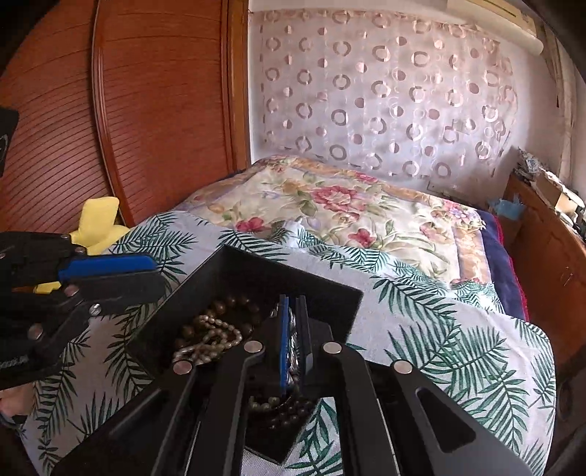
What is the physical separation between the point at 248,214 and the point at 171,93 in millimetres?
656

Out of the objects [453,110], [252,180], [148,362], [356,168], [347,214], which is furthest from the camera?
[356,168]

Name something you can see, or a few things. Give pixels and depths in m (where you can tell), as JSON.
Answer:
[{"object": "palm-leaf bedspread", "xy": [458, 330], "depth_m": 0.176}, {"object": "yellow plush toy", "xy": [99, 223], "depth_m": 0.426}, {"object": "floral quilt", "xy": [330, 198], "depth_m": 1.001}, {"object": "wooden wardrobe", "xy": [147, 110], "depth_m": 0.633}, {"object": "black tray", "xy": [330, 293], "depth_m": 0.163}, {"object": "pale bead strand", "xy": [212, 339]}]

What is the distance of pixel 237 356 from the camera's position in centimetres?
7.2

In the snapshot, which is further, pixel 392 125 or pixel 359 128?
pixel 359 128

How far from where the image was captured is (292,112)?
5.838 feet

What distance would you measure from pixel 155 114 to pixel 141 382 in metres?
0.96

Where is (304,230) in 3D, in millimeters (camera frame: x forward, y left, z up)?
(694, -40, 50)

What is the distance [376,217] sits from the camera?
88.1cm

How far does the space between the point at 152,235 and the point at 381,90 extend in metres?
1.85

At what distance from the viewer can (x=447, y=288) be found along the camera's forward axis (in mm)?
513

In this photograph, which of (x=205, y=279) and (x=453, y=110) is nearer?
(x=205, y=279)

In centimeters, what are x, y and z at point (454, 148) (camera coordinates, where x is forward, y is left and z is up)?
(132.9, -130.2, 78.7)

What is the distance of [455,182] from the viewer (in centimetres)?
147.7

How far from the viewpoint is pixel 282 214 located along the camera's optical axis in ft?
2.85

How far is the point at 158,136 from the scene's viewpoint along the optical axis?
74.0cm

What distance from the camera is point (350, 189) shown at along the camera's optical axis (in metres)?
1.09

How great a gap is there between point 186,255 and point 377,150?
1.84m
